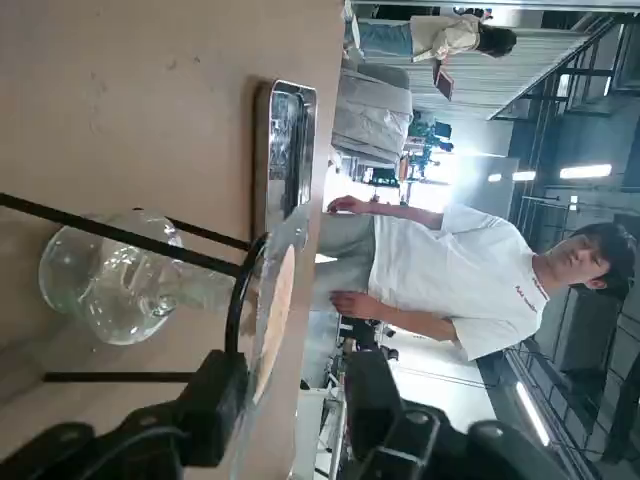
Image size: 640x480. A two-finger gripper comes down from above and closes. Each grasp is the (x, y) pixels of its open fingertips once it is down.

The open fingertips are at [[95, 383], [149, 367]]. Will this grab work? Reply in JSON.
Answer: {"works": true}

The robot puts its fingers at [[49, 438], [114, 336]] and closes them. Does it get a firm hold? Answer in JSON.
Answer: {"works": false, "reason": "misses"}

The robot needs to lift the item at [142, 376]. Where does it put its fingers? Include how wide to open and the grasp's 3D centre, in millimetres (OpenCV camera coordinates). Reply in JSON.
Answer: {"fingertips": [[113, 359], [130, 392]], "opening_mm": 33, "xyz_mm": [-120, 79, 229]}

